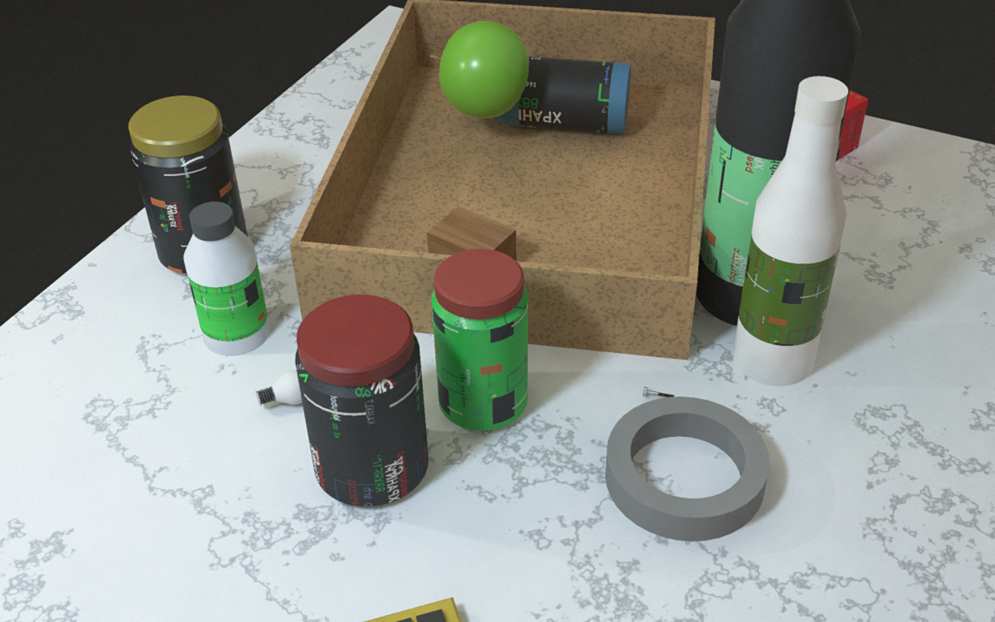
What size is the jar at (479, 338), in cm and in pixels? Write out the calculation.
Actual span ≈ 12.9 cm
Opposite edges: (479, 249), (479, 430)
Apparent span = 430 - 249 = 181 px
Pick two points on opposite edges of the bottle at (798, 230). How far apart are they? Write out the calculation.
Actual span ≈ 5.8 cm
Opposite edges: (753, 221), (840, 240)
Apparent span = sqrt((840 - 753)^2 + (240 - 221)^2) = 89 px
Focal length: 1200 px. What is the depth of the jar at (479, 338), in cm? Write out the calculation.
Depth = focal length * actual span / apparent span = 1200 * 12.9 / 181 = 85.5 cm
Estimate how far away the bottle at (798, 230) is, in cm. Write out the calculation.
Depth = focal length * actual span / apparent span = 1200 * 5.8 / 89 = 78.2 cm
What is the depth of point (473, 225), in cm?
95.7
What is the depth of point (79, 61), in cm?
273.7
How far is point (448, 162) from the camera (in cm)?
109.6
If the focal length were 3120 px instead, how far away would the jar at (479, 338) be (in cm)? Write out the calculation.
Depth = focal length * actual span / apparent span = 3120 * 12.9 / 181 = 222.4 cm
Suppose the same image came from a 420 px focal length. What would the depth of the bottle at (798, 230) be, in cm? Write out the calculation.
Depth = focal length * actual span / apparent span = 420 * 5.8 / 89 = 27.4 cm
